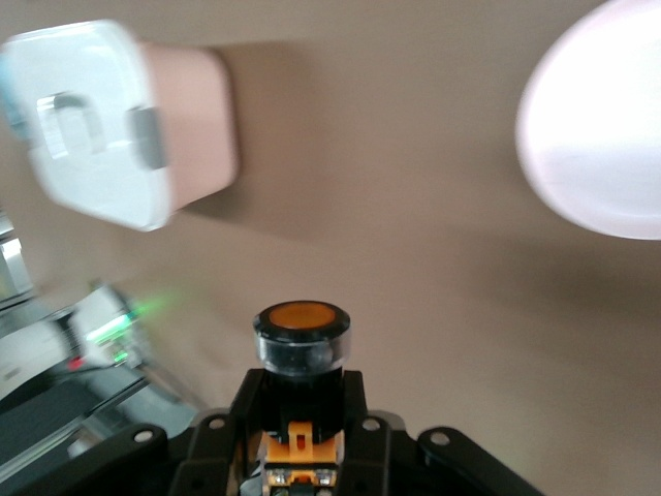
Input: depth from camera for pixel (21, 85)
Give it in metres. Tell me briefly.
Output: Measured from the camera, pixel (21, 85) is 0.569 m away.
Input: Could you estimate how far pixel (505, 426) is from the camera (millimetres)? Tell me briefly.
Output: The distance from the camera to pixel (505, 426) is 485 mm.
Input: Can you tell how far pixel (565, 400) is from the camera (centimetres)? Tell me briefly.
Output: The camera is separated from pixel (565, 400) by 42.9 cm.
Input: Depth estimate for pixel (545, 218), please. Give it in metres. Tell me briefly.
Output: From the lens, pixel (545, 218) is about 0.378 m away.
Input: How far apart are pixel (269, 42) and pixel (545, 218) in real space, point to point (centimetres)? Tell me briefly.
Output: Between pixel (269, 42) and pixel (545, 218), the distance is 37.6 cm.
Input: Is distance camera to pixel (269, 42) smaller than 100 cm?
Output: yes
